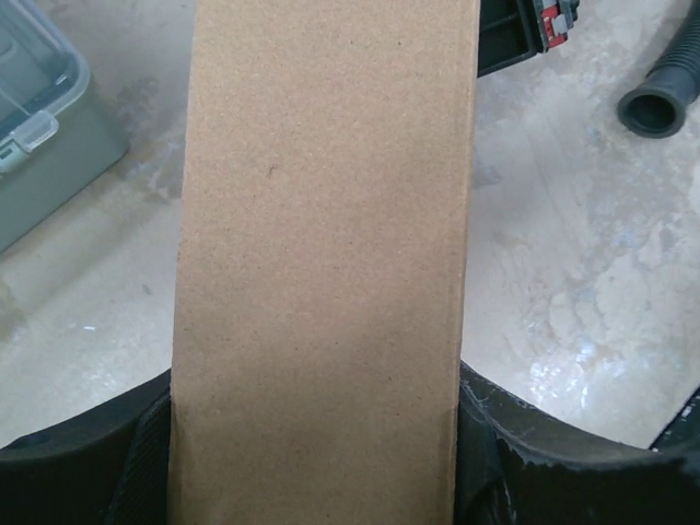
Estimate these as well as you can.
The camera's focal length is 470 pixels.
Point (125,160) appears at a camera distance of 41 cm.
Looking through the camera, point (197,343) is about 10 cm away.
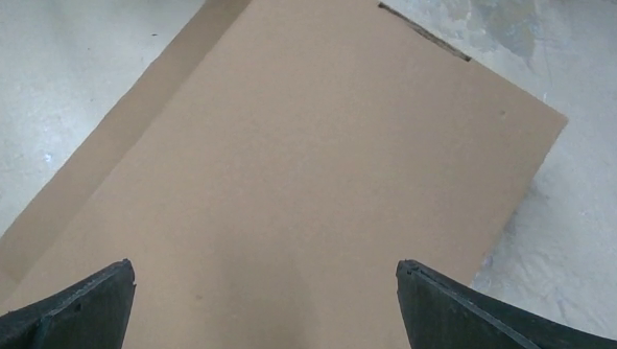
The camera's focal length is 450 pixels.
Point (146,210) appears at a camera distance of 23 cm.
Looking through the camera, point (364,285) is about 22 cm away.
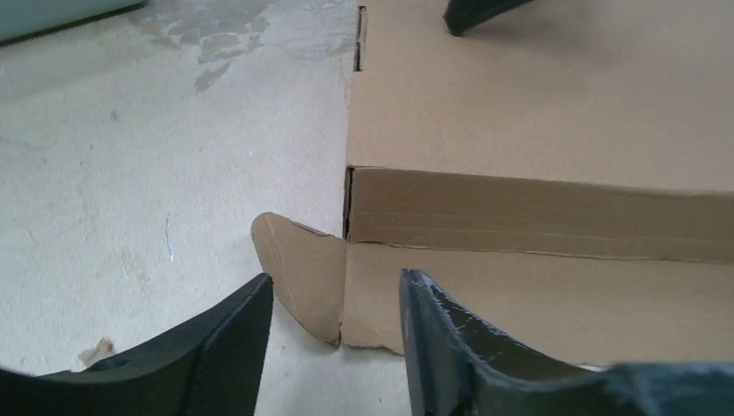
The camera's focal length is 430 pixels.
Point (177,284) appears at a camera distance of 21 cm.
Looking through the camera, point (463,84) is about 21 cm away.
